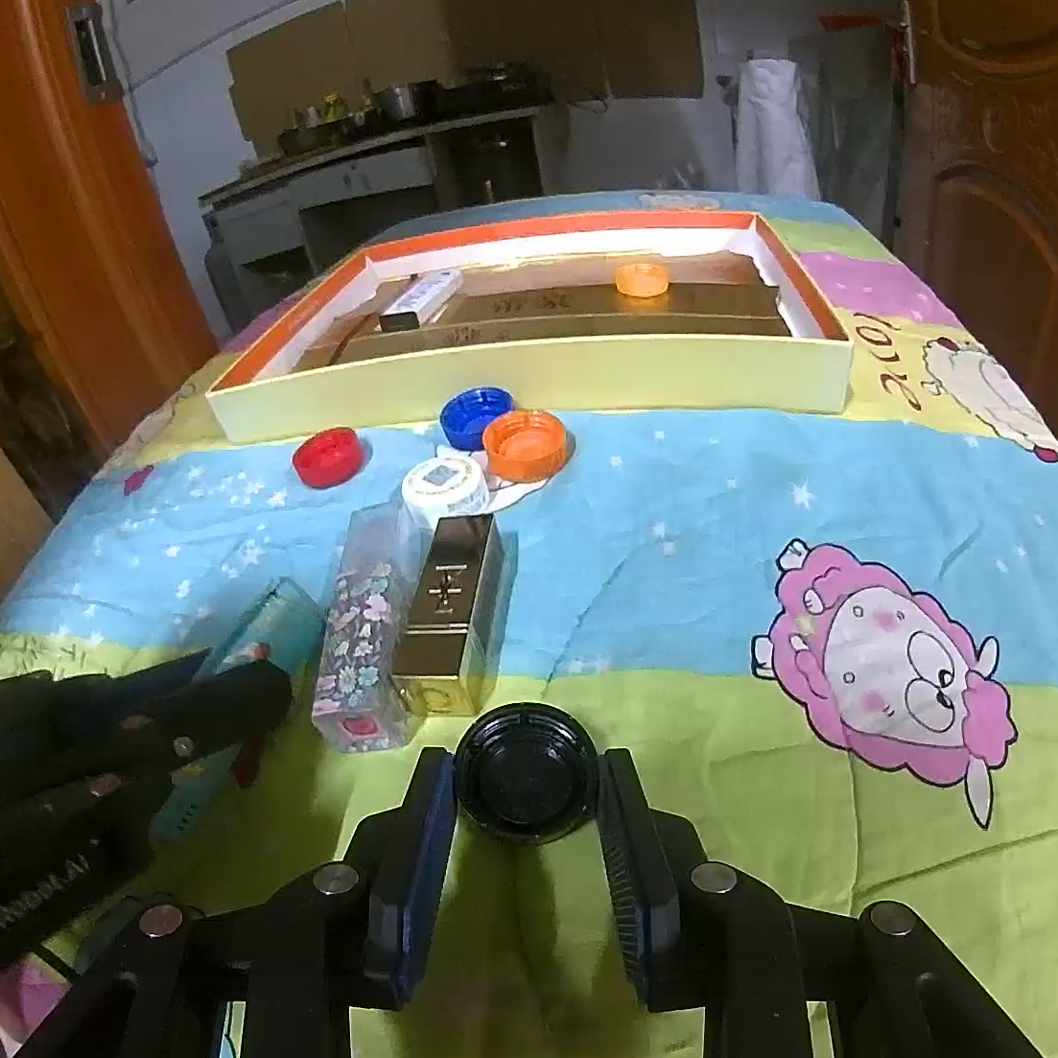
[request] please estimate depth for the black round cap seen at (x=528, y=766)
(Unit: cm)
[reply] 11.9 centimeters
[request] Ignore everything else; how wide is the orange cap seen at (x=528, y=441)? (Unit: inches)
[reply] 1.2 inches
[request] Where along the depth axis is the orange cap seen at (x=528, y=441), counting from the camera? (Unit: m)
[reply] 0.213 meters
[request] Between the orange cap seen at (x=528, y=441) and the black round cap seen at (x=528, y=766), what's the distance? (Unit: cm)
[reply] 13.4 centimeters
